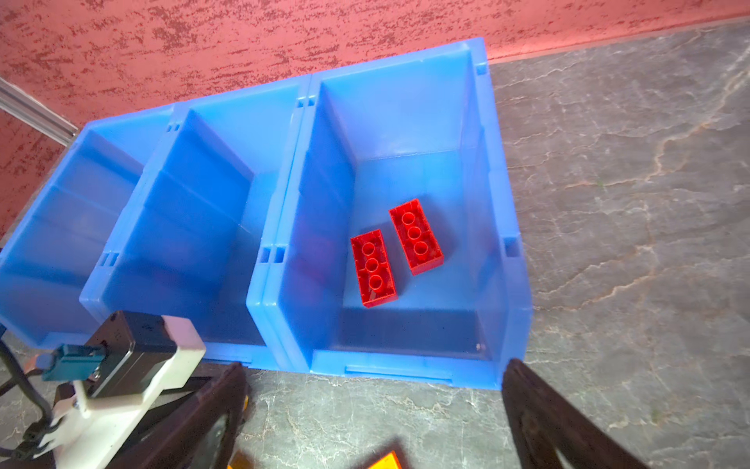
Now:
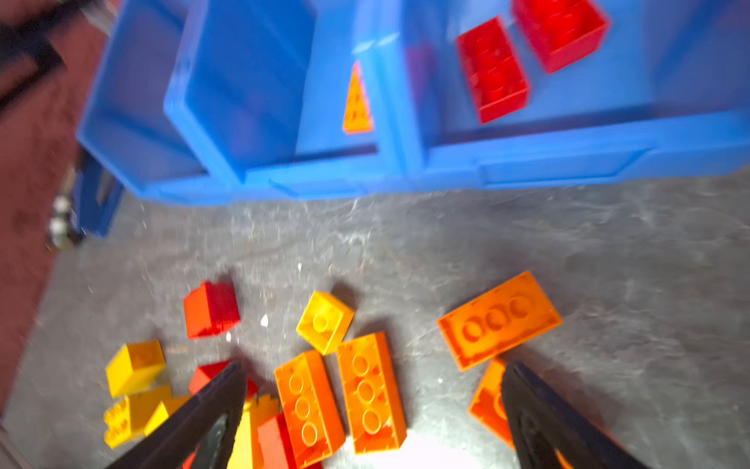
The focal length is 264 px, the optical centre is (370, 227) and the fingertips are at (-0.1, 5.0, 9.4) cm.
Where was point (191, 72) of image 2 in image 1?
[116, 266]
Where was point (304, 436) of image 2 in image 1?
out of view
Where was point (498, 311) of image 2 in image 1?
out of view
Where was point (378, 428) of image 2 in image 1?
out of view
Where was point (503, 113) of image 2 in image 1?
[381, 303]
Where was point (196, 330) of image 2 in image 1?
out of view
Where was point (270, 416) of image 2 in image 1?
out of view
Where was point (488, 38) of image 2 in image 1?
[371, 246]
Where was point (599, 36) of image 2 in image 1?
[439, 261]
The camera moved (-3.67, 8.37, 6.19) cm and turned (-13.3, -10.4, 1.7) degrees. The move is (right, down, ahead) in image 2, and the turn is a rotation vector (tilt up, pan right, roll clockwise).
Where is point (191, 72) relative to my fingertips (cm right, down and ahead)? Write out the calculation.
Same point in image 1: (116, 266)
Lens distortion: small, but non-square pixels can throw off triangulation
Depth by eye ≈ 18.3 cm
Right of the camera ≈ -12.4 cm
Down from the camera ≈ -10.1 cm
From the fingertips = (right, down, depth) - fingertips = (-12.4, -10.1, 18.3) - (-0.1, 5.0, 9.4) = (-12.3, -15.1, 8.9) cm
Between the fingers? no
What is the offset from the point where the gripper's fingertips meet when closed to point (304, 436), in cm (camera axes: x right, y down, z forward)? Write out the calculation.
Same point in image 1: out of view, so can't triangulate
Depth by eye ≈ 19.0 cm
Right of the camera ≈ -4.8 cm
Down from the camera ≈ 14.1 cm
From the fingertips = (right, down, depth) - fingertips = (-4.8, 14.1, 19.0) - (-0.1, 5.0, 9.4) = (-4.7, 9.1, 9.6) cm
Between the fingers? no
